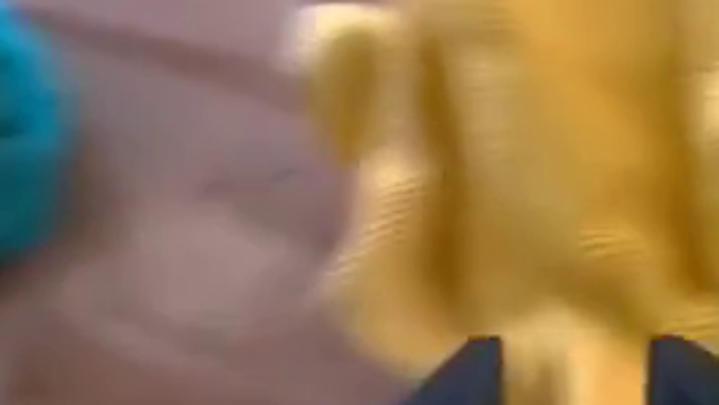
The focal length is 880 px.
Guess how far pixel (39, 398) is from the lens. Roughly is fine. 0.34m or so.
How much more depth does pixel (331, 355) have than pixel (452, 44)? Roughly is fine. It's 0.11m farther away.
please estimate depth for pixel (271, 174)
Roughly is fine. Depth: 0.32m.
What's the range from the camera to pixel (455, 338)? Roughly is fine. About 0.20m from the camera.
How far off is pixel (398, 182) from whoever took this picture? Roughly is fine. Somewhere near 0.21m.
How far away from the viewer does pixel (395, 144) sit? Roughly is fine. About 0.21m.
